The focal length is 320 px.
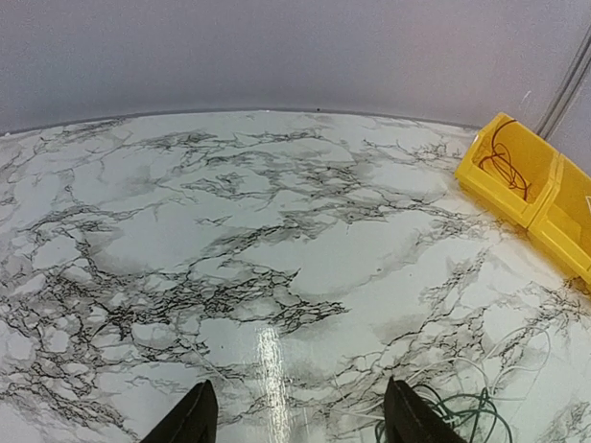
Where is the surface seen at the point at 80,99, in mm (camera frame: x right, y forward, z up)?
(-340, 411, 196)

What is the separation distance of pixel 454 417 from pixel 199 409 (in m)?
0.236

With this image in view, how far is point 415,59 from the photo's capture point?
0.458m

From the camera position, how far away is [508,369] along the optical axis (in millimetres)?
241

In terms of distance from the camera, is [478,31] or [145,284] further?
[478,31]

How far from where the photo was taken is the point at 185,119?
43.0 cm

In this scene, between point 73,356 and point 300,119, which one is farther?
point 300,119

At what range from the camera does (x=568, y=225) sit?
0.393 meters

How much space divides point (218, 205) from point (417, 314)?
0.225 m

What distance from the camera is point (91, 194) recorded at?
321 millimetres

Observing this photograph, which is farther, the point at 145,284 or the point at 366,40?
the point at 366,40

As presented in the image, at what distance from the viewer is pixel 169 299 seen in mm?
256

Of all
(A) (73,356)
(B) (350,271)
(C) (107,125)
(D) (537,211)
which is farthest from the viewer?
(C) (107,125)

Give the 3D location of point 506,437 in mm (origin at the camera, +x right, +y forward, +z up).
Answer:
(184, 197, -188)

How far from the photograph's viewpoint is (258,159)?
15.25 inches

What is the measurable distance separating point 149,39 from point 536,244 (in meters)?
0.594

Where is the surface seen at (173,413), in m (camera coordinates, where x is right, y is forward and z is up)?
(-0.032, 0.070, -0.050)

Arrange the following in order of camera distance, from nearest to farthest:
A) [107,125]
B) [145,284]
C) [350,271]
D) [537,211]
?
[145,284] → [350,271] → [537,211] → [107,125]

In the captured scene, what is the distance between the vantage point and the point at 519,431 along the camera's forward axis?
0.199 m

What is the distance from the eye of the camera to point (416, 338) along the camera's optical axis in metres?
0.258

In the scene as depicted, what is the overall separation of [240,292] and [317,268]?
74mm

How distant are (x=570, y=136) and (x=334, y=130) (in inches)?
22.20

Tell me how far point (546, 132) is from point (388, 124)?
448 millimetres
